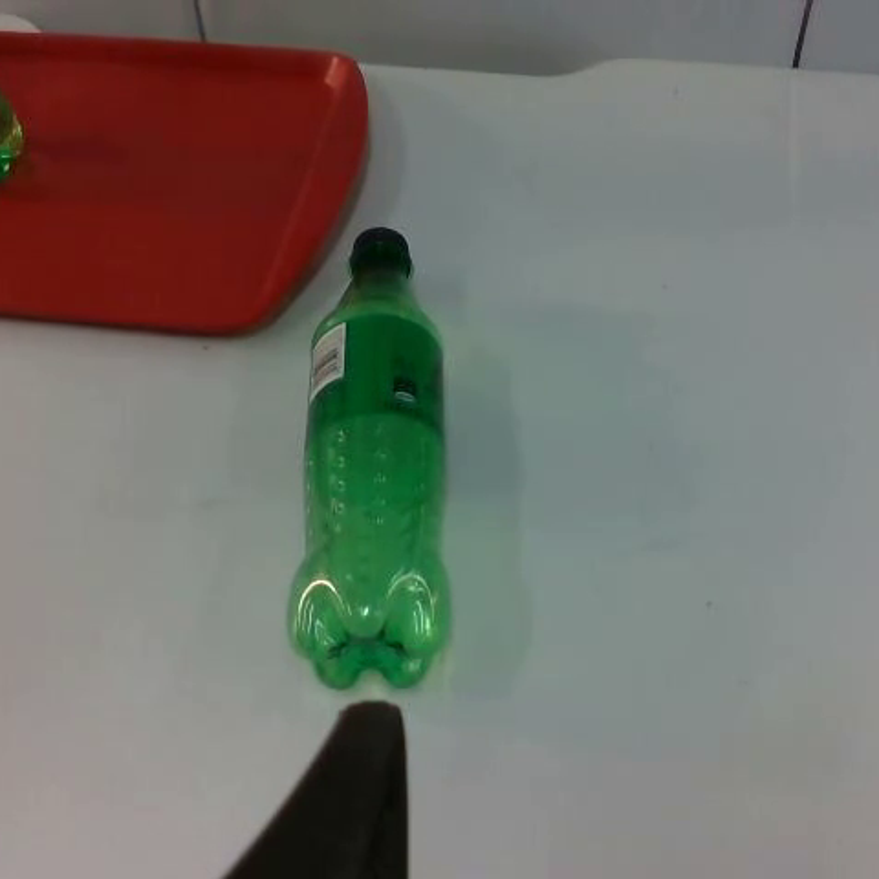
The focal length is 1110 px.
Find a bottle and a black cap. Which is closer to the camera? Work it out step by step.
Bottle: pixel (368, 603), depth ~ 40.7 cm
Black cap: pixel (379, 248), depth ~ 54.7 cm
Comparison: 40.7 < 54.7
Answer: bottle
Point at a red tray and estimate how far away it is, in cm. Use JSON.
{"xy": [182, 184], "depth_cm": 64.6}
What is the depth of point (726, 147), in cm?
66.8
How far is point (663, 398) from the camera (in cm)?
53.8
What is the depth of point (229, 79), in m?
0.714
